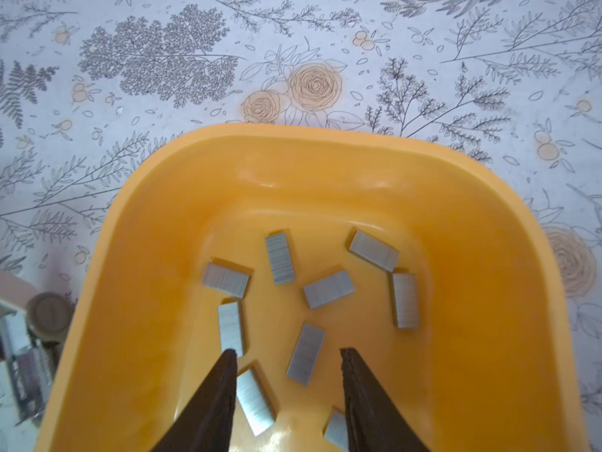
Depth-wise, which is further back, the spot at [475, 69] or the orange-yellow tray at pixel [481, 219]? the spot at [475, 69]
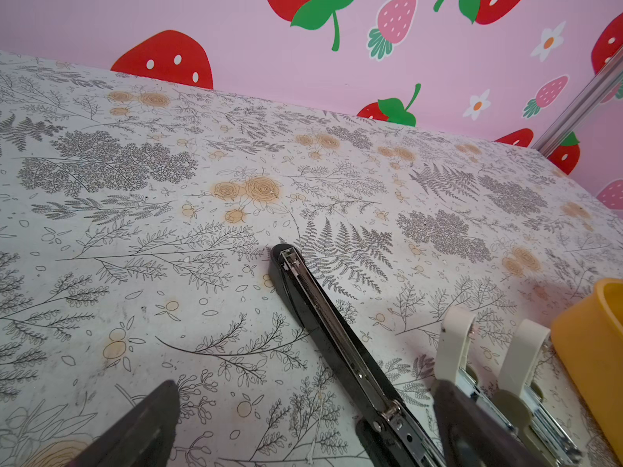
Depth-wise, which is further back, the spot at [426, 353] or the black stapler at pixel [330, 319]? the spot at [426, 353]
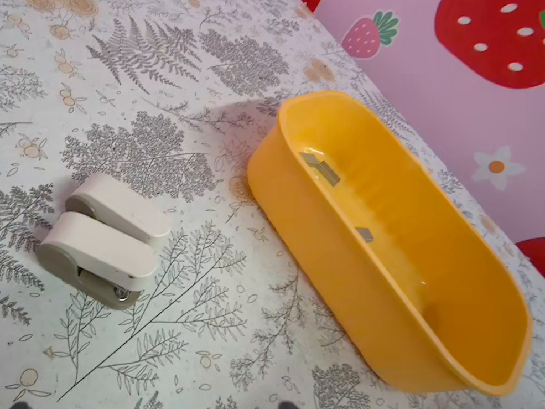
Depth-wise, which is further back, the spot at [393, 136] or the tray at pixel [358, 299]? the spot at [393, 136]
